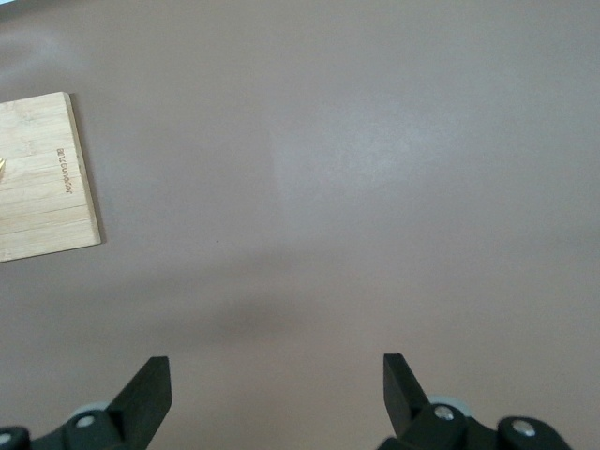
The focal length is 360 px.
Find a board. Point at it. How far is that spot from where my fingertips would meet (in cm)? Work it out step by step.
Where the fingertips would meet: at (278, 358), depth ≈ 16.4 cm
Board: at (47, 205), depth ≈ 54.6 cm
Ahead = object depth - fingertip depth = 54.6 - 16.4 = 38.2 cm
Right of the fingertips ≈ -37.6 cm
Down from the fingertips ≈ -9.1 cm
Total distance = √(ahead² + right² + down²) = √(38.2² + (-37.6)² + (-9.1)²) = 54.4 cm
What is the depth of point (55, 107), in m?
0.541
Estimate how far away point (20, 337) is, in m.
0.586
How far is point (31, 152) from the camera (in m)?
0.543
